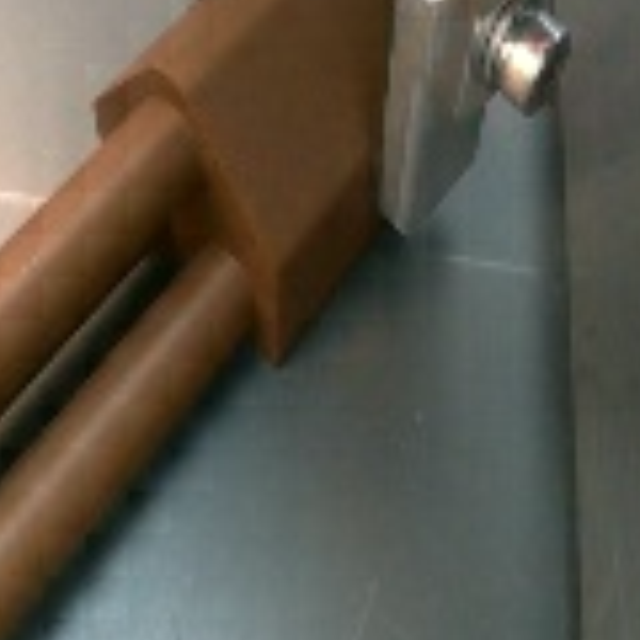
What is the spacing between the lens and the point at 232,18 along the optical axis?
0.12 metres

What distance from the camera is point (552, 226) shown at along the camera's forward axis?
150mm

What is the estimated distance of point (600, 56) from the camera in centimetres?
14.8

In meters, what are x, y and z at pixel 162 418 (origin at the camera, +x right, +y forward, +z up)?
(-0.023, 0.120, -0.010)

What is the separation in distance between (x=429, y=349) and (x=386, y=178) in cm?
2.5

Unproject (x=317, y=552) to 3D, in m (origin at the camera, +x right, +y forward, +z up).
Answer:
(-0.001, 0.123, -0.025)

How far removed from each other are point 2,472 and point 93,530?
1.6 centimetres

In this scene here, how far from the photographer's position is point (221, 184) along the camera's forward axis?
0.12 m

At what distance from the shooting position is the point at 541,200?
0.15 m

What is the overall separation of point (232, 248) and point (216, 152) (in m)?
0.01

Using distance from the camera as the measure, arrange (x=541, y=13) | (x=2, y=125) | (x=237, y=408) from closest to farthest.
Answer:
(x=541, y=13)
(x=237, y=408)
(x=2, y=125)

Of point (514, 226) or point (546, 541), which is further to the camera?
point (514, 226)

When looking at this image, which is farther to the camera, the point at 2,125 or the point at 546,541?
the point at 2,125

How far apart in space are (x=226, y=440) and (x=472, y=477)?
0.124 ft

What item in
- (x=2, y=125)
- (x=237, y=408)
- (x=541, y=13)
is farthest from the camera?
(x=2, y=125)

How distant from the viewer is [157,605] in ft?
0.39

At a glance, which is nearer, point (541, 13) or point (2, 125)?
point (541, 13)

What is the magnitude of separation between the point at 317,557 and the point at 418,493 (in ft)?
0.06

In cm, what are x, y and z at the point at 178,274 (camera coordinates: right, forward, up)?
(-2.2, 12.6, 0.5)

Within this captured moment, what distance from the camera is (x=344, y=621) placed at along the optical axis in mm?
120

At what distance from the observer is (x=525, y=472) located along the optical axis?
130 mm

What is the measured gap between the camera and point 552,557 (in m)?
0.12
